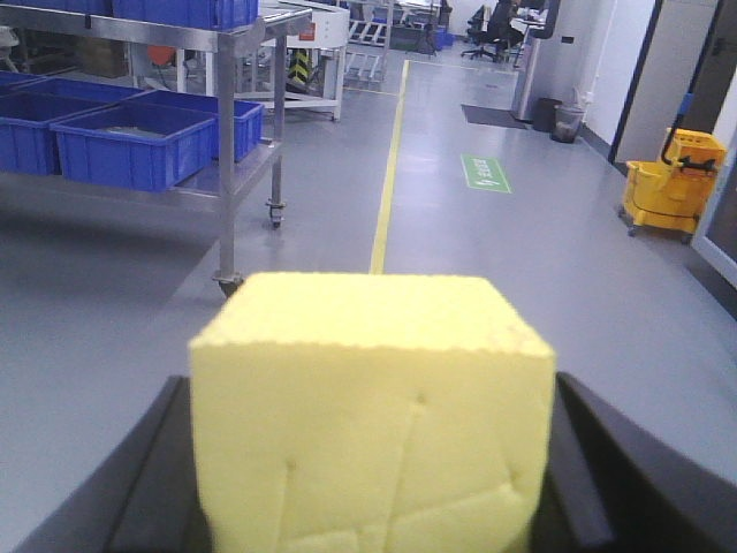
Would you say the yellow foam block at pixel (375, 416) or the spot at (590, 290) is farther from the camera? spot at (590, 290)
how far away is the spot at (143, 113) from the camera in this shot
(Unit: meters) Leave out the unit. 2.10
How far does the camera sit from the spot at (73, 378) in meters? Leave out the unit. 1.54
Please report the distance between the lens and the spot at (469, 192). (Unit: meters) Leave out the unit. 3.21
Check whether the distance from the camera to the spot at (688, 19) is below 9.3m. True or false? true
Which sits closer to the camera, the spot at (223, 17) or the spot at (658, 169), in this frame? spot at (223, 17)
